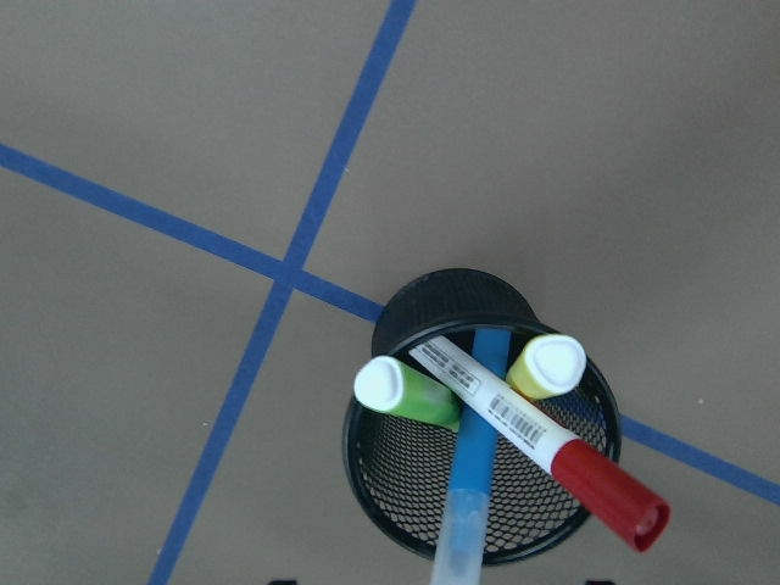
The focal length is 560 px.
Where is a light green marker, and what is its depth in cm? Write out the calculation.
Pixel: (391, 389)
Opposite edges: (403, 416), (415, 369)
Size in the image = sqrt((415 - 403)^2 + (416 - 369)^2) = 49 px
Real size ≈ 1.4 cm
Distance from the camera = focal length * real size / size in the image = 560 * 1.4 / 49 = 16.0 cm
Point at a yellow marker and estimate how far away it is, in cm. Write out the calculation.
Pixel: (549, 368)
Opposite edges: (523, 349), (576, 386)
Size in the image = sqrt((576 - 523)^2 + (386 - 349)^2) = 65 px
Real size ≈ 1.8 cm
Distance from the camera = focal length * real size / size in the image = 560 * 1.8 / 65 = 15.5 cm
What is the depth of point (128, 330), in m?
0.27
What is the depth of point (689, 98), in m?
0.24
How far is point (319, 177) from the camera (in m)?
0.25
